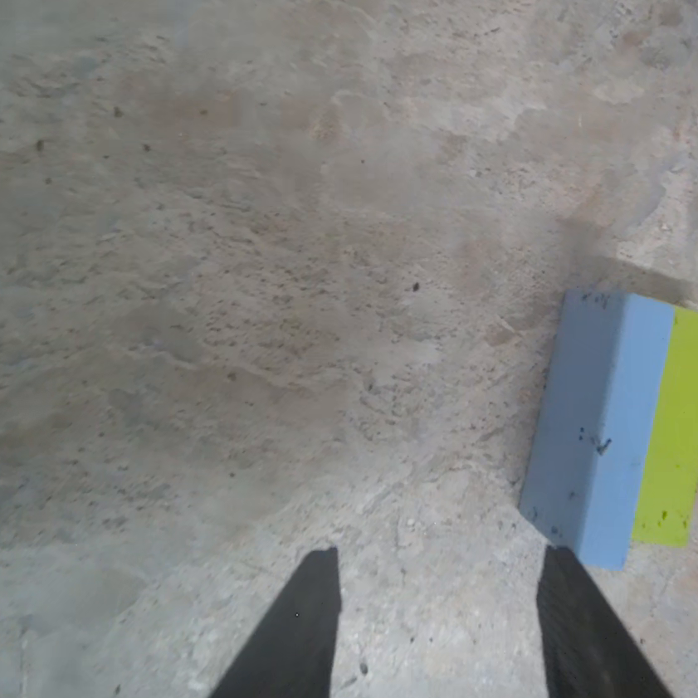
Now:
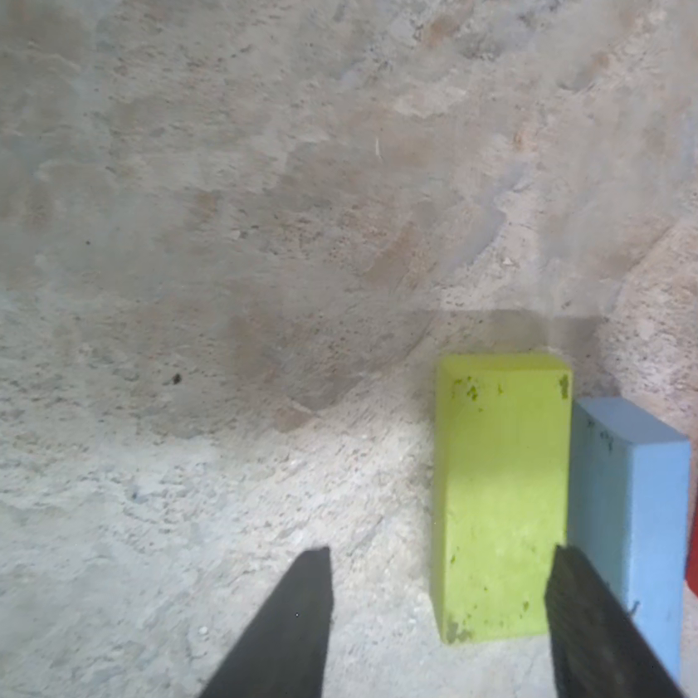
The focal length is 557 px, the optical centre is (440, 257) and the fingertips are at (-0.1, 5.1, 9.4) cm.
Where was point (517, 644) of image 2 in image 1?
[656, 562]
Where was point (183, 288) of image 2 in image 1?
[429, 210]
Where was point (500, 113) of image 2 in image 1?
[665, 110]
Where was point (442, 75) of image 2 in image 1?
[628, 74]
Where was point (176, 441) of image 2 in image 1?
[409, 341]
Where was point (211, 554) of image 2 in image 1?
[425, 448]
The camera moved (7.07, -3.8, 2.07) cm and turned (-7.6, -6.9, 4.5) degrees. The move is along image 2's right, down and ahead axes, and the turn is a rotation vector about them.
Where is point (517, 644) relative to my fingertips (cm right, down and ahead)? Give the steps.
Match in image 1: (656, 562)
Lens distortion: small
With the camera's turn undone = (656, 562) rotated by (7.6, 6.9, -4.5) degrees = (742, 466)
Disparity in x = 742 - 517 = 225 px
Pixels from centre = 742 - 440 = 302 px
Depth = (focal length * move right - pixels from centre * move ahead) / disparity = (557 * 7.07 - 302 * 2.07) / 225 = (3937.99 - 625.14) / 225 = 3312.85 / 225 = 14.7 cm
Right of the camera ~ 2.1 cm
Down from the camera ~ 9.5 cm
Offset = (right, down, depth) - fingertips = (2.1, 9.5, 14.7) - (-0.1, 5.1, 9.4) = (2.2, 4.4, 5.3) cm
Between the fingers? no
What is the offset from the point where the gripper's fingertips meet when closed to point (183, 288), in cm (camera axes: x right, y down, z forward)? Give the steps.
Match in image 1: (429, 210)
Lens distortion: small
With the camera's turn undone = (429, 210) rotated by (7.6, 6.9, -4.5) degrees = (490, 132)
Disparity in x = 490 - 183 = 307 px
Pixels from centre = 490 - 440 = 50 px
Depth = (focal length * move right - pixels from centre * move ahead) / disparity = (557 * 7.07 - 50 * 2.07) / 307 = (3937.99 - 103.5) / 307 = 3834.49 / 307 = 12.5 cm
Right of the camera = (x - centre x) * depth / focal length = (183 - 440) * 12.5 / 557 = -5.8 cm
Down from the camera = (y - centre y) * depth / focal length = (288 - 257) * 12.5 / 557 = 0.7 cm
Offset = (right, down, depth) - fingertips = (-5.8, 0.7, 12.5) - (-0.1, 5.1, 9.4) = (-5.7, -4.4, 3.1) cm
Between the fingers? no
